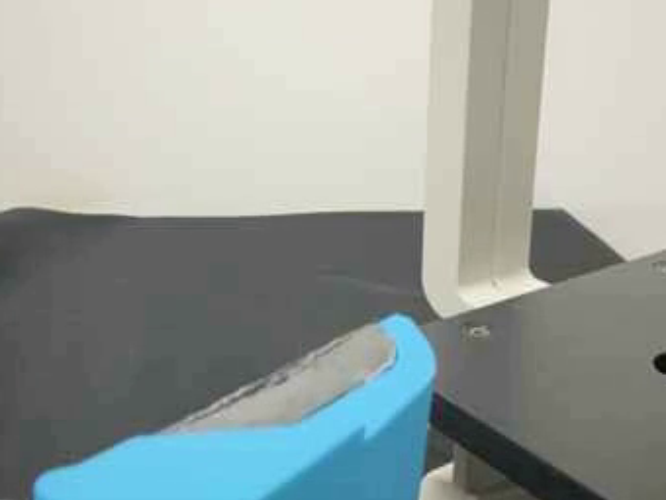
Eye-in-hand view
farther item, the point at 531,67 vs the point at 55,202:
the point at 55,202
line length the point at 614,220 to the point at 384,93:
0.345m
the point at 547,242 depth:
1.066m
the point at 614,220 camera depth:
1.134m
the point at 384,93 camera depth:
1.089m
the point at 371,93 depth estimate:
1.088m
the point at 10,44 camera depth:
1.050m
